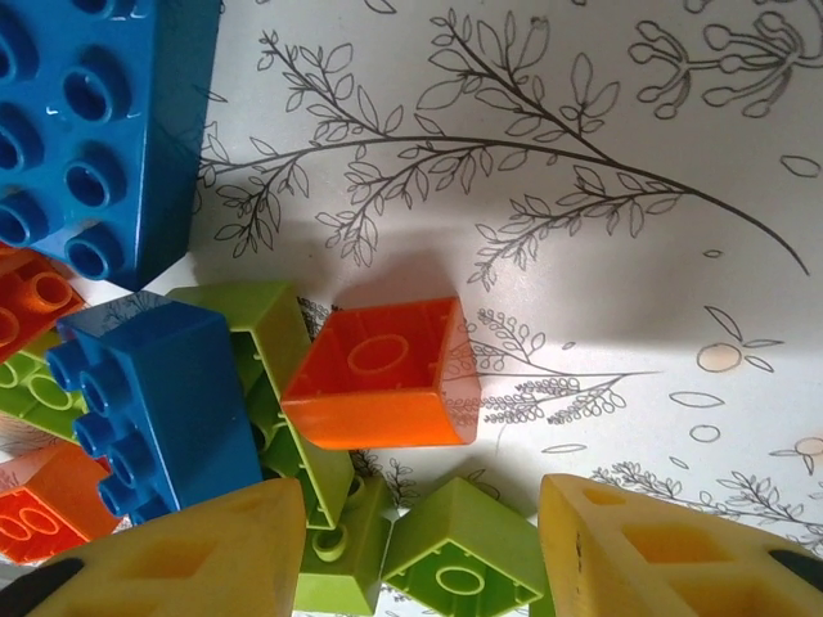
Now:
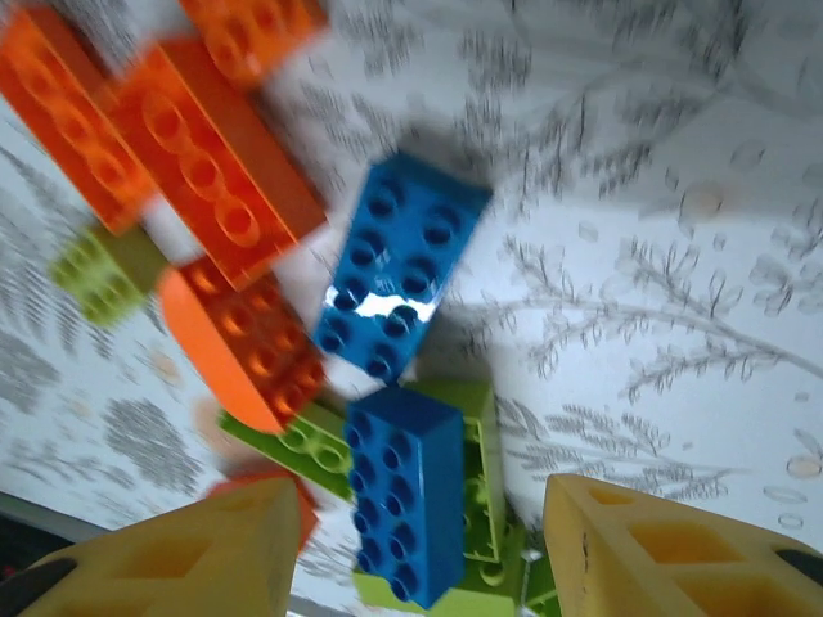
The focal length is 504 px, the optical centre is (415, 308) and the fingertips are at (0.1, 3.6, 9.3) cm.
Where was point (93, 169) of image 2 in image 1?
out of view
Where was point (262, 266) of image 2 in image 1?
out of view
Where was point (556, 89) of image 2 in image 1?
out of view
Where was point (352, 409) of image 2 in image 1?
[61, 327]
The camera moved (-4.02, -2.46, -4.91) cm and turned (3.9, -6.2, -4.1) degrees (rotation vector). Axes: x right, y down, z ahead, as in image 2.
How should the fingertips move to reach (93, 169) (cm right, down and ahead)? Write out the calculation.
Match in image 1: out of view, so can't triangulate
Depth by eye ≈ 16.5 cm
Right of the camera ≈ -10.7 cm
Down from the camera ≈ -4.6 cm
Offset = (right, down, depth) - fingertips = (-10.7, -4.6, 16.5) - (0.1, 3.6, 9.3) = (-10.8, -8.2, 7.2) cm
Between the fingers? no
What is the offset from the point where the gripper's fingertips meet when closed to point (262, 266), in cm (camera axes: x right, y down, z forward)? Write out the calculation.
Match in image 1: out of view, so can't triangulate
Depth by eye ≈ 14.8 cm
Right of the camera = (x - centre x) · depth / focal length = (262 - 415) · 14.8 / 504 = -4.5 cm
Down from the camera = (y - centre y) · depth / focal length = (266 - 308) · 14.8 / 504 = -1.2 cm
Offset = (right, down, depth) - fingertips = (-4.5, -1.2, 14.8) - (0.1, 3.6, 9.3) = (-4.6, -4.8, 5.5) cm
Between the fingers? no
